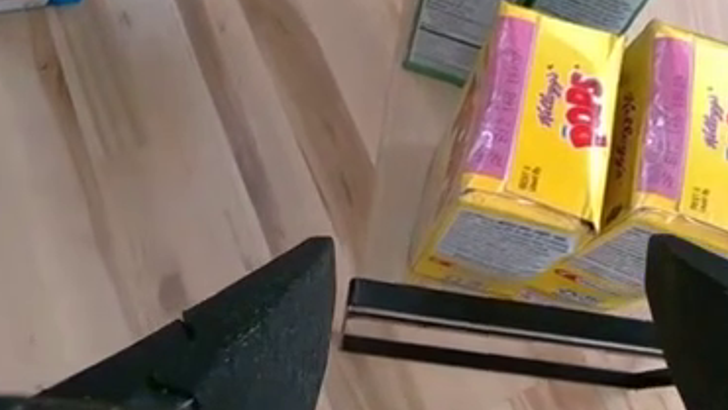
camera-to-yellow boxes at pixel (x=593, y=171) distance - 17.4 centimeters
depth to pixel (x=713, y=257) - 8.9 centimeters
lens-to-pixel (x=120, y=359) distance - 6.9 centimeters
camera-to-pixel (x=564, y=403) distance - 42.0 centimeters
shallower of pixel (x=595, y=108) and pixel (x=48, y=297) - Pixel (x=595, y=108)
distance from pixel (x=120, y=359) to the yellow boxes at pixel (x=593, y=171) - 14.1 centimeters
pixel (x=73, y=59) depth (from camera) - 47.8 centimeters
